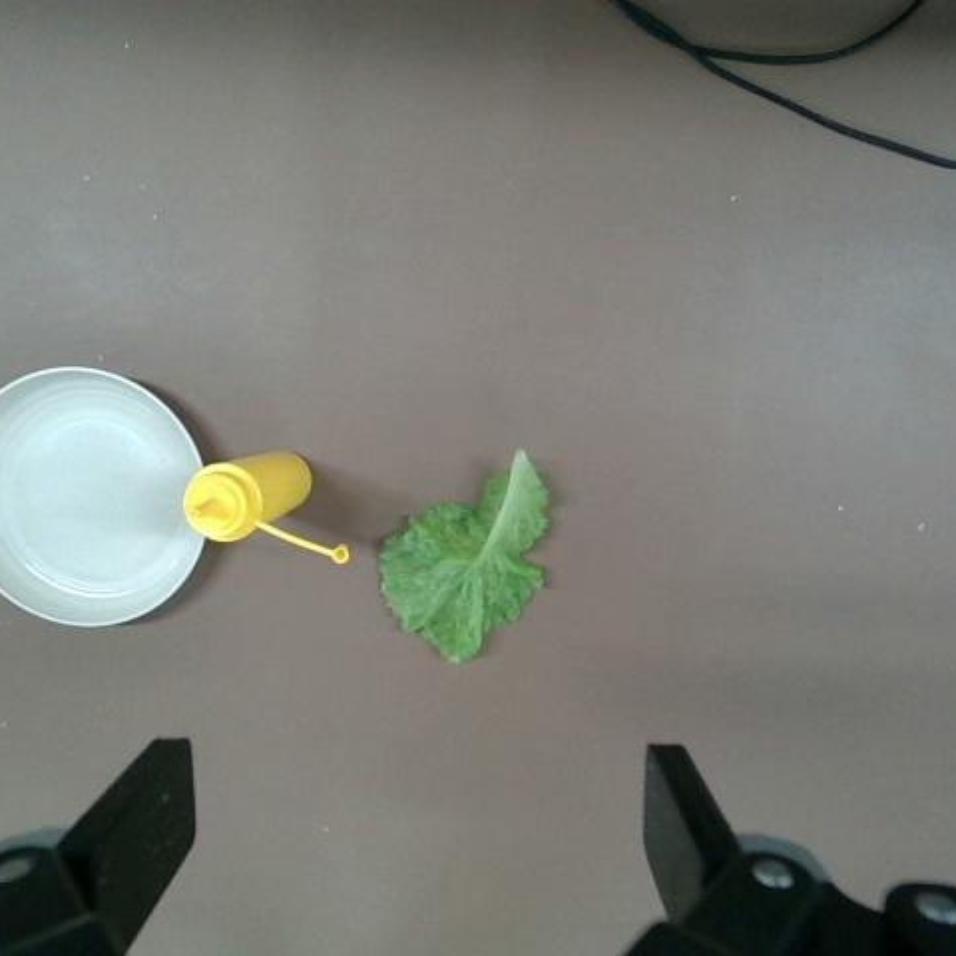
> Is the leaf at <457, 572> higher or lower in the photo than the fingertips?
Higher
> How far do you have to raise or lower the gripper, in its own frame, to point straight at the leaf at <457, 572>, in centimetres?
5.9 cm down
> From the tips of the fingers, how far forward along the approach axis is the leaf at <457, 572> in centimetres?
About 42.2 cm
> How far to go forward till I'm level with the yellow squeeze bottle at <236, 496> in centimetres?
About 29.0 cm
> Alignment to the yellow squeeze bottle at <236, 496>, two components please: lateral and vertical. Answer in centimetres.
12.7 cm to the left, then 1.7 cm up
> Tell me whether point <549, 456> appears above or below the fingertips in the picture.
Above
